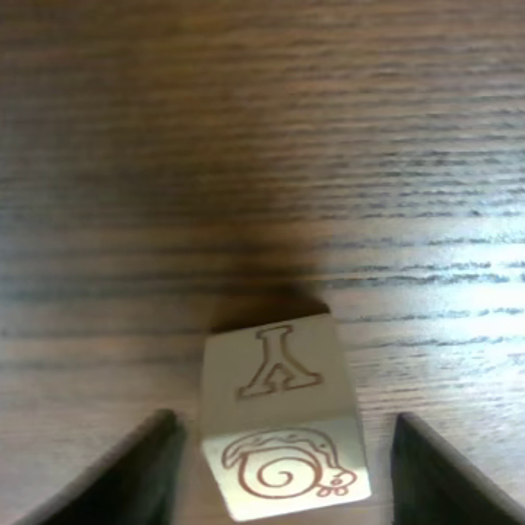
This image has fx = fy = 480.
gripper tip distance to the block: 0.4 inches
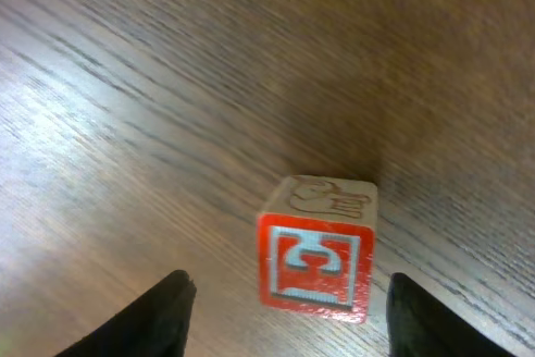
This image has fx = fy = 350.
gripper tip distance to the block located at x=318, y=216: 0.9 inches
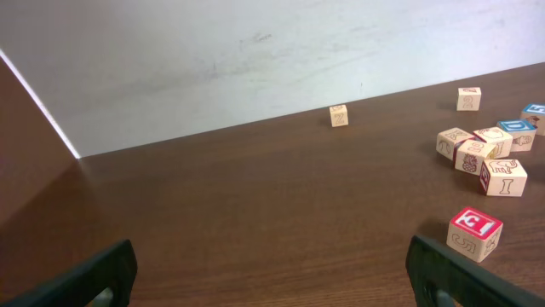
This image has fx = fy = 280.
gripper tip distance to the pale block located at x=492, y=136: 14.4 inches
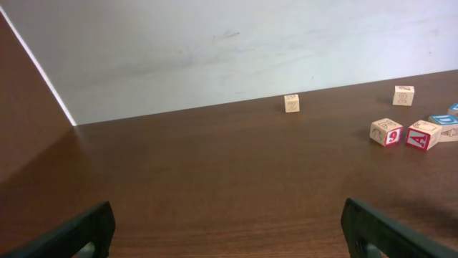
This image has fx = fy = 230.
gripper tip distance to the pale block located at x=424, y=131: 14.5 inches
